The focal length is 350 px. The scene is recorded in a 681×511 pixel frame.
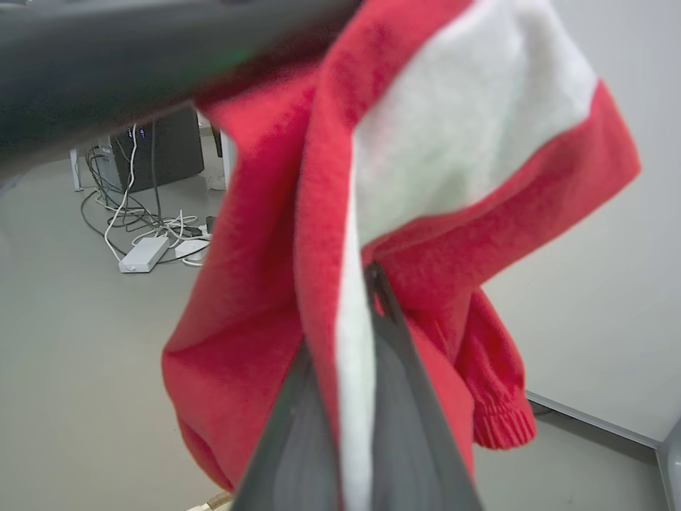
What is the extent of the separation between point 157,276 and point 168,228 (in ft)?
1.111

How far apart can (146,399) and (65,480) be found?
174 mm

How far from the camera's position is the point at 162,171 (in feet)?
6.364

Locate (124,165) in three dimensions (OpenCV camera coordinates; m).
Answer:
(-1.006, -0.421, 1.648)

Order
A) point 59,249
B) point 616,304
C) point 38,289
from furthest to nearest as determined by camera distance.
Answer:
point 59,249
point 38,289
point 616,304

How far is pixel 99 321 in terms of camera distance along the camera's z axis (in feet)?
3.031

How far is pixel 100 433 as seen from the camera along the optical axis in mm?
645

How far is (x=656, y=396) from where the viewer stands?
525mm

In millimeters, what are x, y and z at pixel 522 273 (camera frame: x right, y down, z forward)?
(307, 31, 570)

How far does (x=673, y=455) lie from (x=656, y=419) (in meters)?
0.066

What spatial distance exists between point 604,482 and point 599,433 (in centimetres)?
10.9

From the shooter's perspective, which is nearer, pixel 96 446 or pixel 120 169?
pixel 96 446

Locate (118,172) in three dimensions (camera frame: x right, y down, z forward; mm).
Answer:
(-1024, -381, 1631)

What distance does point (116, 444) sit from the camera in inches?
24.71

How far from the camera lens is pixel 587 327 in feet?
1.789

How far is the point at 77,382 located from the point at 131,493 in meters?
0.317

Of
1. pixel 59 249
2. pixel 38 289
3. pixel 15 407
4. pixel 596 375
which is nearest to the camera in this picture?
pixel 596 375

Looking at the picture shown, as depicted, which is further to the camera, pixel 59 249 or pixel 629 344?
pixel 59 249

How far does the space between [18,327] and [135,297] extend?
272 millimetres

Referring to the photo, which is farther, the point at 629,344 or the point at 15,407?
the point at 15,407

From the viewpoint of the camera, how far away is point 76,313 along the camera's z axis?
0.950 m

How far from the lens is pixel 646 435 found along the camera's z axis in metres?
0.557

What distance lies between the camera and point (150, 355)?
0.819 metres
